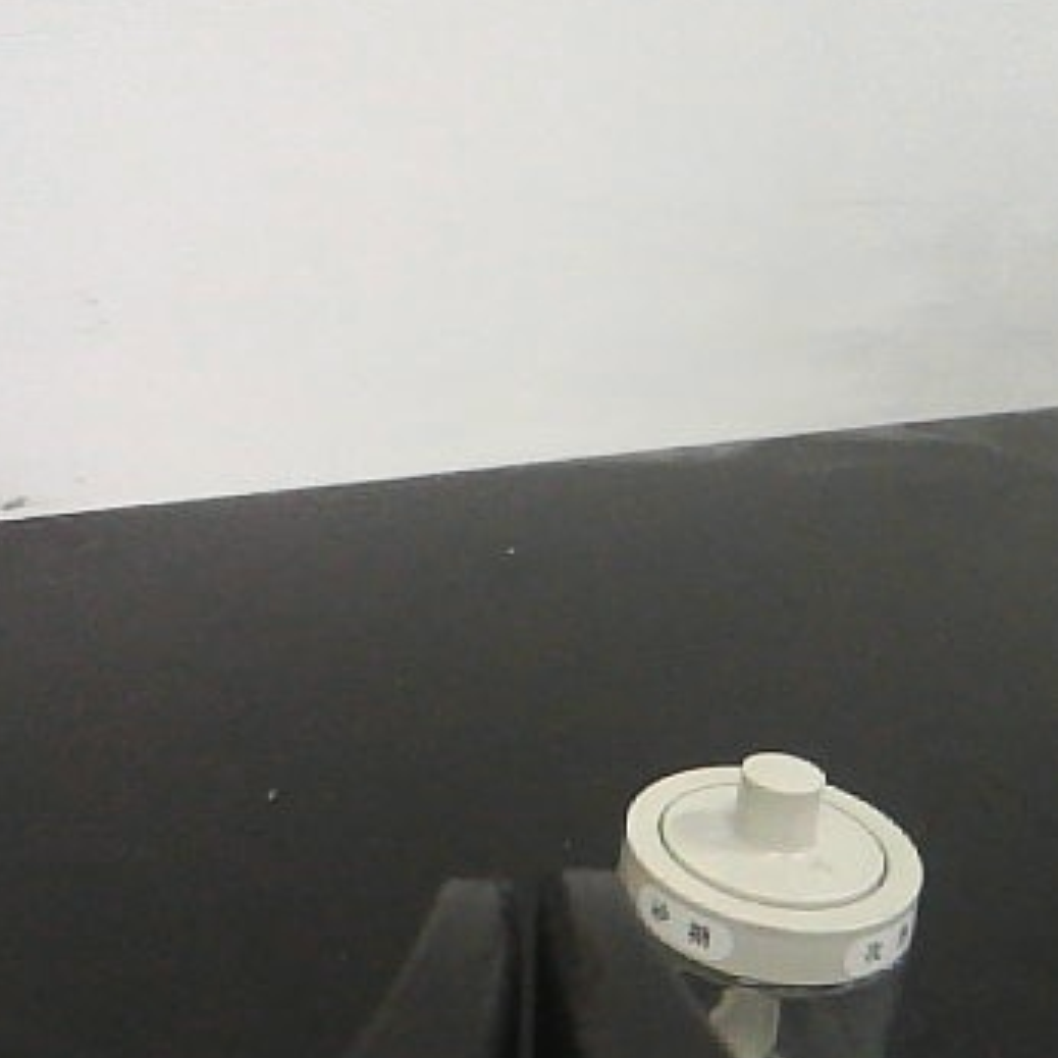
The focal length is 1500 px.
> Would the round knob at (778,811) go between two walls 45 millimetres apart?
Yes
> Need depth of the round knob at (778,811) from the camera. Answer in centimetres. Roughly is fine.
Approximately 39 centimetres
